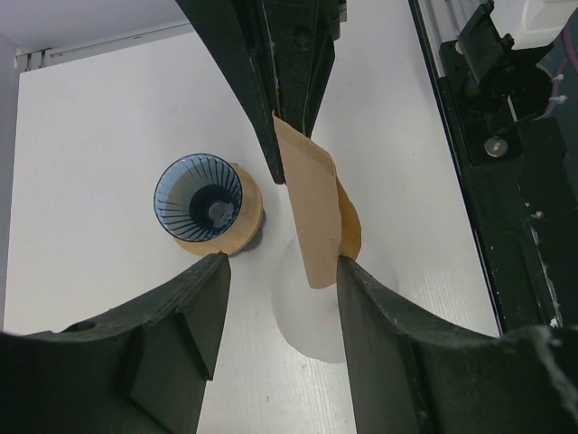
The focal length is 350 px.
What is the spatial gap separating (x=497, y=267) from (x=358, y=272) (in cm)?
41.7

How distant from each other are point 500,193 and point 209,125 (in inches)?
17.15

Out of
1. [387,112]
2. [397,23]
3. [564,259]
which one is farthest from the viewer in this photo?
[397,23]

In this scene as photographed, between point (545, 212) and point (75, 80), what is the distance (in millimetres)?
771

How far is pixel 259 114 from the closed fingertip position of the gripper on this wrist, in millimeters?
69

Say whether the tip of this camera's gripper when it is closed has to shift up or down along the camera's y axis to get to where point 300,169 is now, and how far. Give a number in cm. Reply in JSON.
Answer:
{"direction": "up", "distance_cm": 3.8}

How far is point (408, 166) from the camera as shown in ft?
1.636

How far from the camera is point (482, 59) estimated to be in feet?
1.279

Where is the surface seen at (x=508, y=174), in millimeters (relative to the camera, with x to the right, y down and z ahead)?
(291, -61, 473)

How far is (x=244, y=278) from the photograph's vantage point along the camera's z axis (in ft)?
1.619

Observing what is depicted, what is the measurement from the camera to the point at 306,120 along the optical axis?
171mm

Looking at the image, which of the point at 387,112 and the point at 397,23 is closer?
the point at 387,112

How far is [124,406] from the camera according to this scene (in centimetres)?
6.4

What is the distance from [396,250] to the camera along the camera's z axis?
1.555 feet

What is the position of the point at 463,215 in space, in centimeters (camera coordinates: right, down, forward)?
(23.0, -0.6, 47.3)

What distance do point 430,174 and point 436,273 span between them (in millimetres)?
136

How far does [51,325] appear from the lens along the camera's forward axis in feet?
1.702

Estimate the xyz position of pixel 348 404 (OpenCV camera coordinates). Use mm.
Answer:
(69, 230, 439)

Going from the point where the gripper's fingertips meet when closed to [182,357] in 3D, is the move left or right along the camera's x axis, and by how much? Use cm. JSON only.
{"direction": "left", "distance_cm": 2.3}

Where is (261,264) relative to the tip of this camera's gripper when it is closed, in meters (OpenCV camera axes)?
(-0.039, 0.045, 0.345)

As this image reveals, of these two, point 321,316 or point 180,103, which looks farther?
point 180,103

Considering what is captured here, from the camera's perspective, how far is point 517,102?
497 mm

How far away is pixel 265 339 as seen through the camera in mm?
471

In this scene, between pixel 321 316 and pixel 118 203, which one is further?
pixel 118 203

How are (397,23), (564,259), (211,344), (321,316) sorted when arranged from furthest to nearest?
1. (397,23)
2. (564,259)
3. (321,316)
4. (211,344)

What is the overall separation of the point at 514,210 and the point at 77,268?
2.069ft

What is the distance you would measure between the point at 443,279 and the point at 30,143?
0.696 metres
